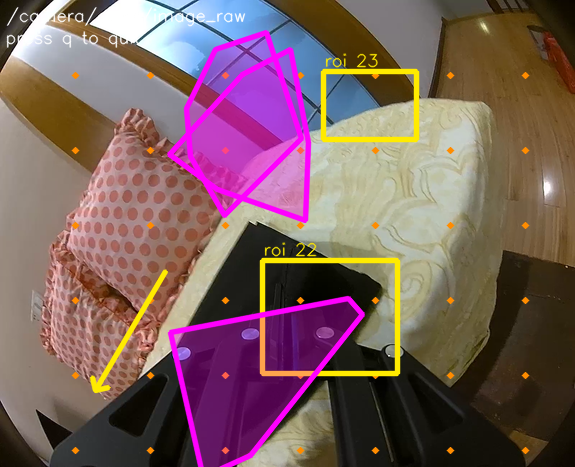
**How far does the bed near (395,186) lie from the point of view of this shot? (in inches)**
5.0 inches

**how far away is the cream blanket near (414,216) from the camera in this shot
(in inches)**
4.2 inches

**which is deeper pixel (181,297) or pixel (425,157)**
pixel (181,297)

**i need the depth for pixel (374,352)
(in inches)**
2.7 inches

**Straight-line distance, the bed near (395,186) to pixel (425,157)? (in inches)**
1.2 inches

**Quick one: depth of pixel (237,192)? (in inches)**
17.4 inches

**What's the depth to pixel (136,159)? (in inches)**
15.9 inches

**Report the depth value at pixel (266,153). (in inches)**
16.6 inches

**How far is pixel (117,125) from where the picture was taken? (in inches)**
17.7 inches

